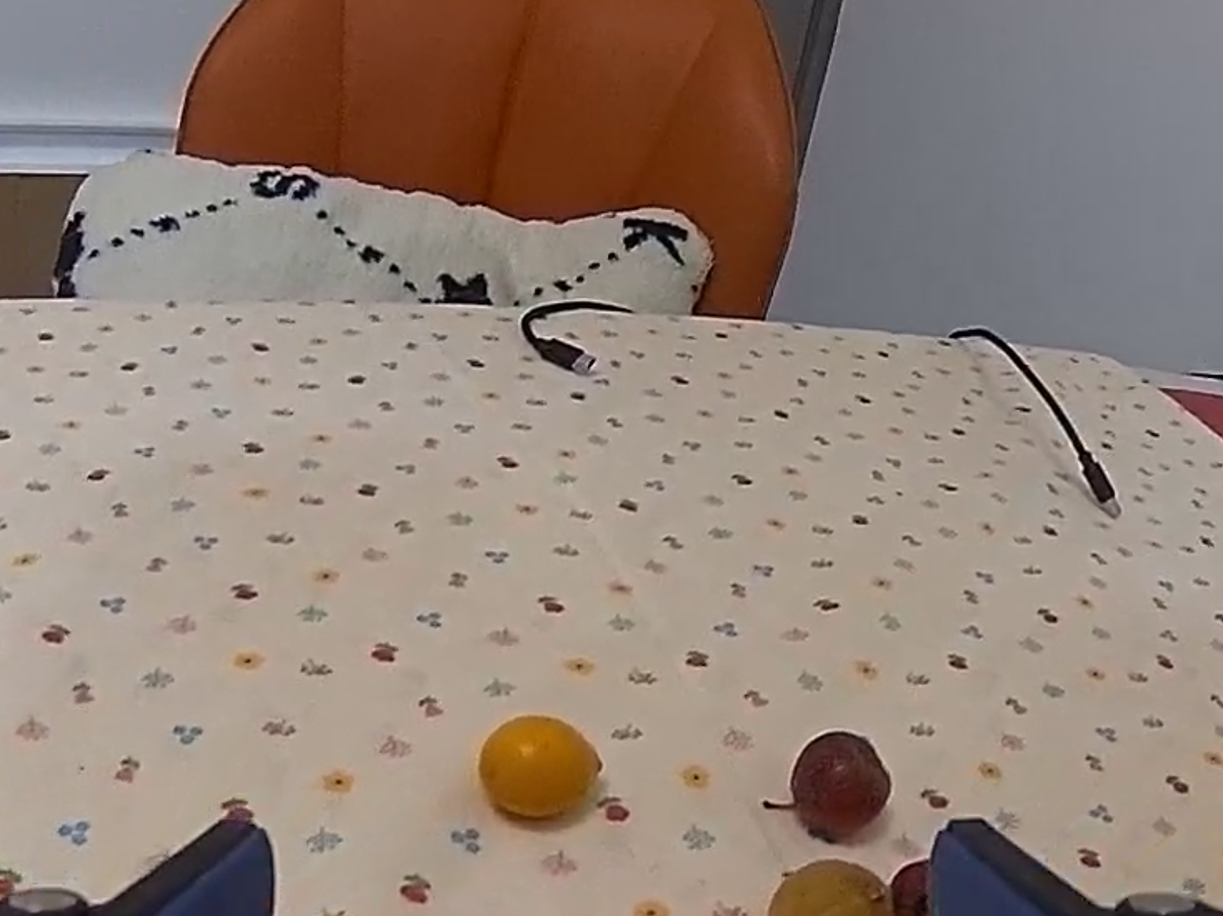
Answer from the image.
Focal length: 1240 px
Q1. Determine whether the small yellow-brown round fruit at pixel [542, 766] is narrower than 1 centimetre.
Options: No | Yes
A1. No

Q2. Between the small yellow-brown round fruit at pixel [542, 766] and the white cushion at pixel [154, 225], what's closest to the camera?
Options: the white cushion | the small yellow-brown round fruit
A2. the small yellow-brown round fruit

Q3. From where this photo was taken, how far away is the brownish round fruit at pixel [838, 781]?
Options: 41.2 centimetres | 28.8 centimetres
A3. 28.8 centimetres

